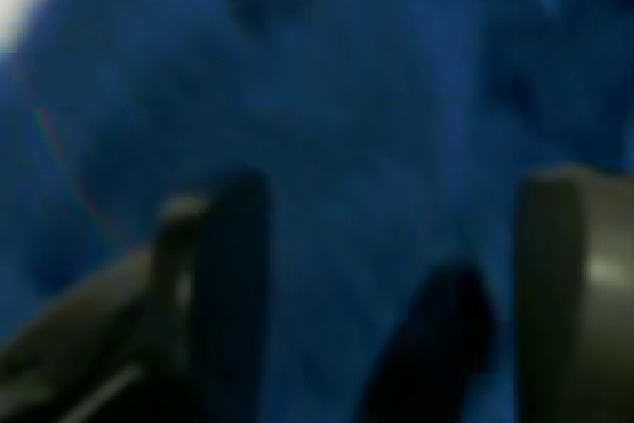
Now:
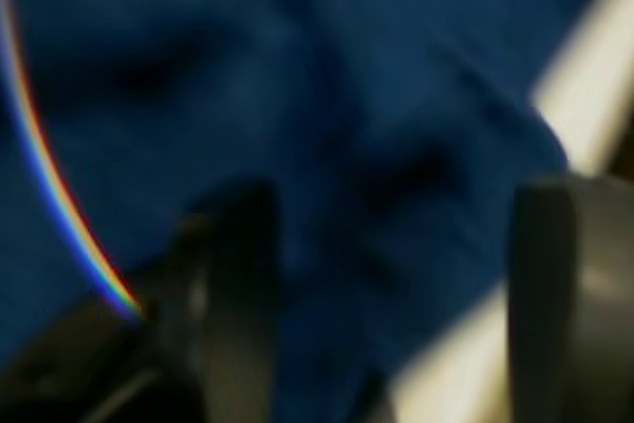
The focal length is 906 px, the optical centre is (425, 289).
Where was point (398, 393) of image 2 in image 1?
out of view
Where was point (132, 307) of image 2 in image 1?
on the gripper
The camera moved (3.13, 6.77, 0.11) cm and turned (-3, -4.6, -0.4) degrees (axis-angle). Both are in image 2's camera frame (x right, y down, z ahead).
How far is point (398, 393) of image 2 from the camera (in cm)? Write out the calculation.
Match in image 1: out of view, so can't triangulate
Depth by eye ≈ 17.3 cm
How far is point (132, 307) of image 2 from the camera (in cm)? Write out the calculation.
Match in image 1: it moves with the camera, so can't triangulate
Depth by eye ≈ 9.0 cm
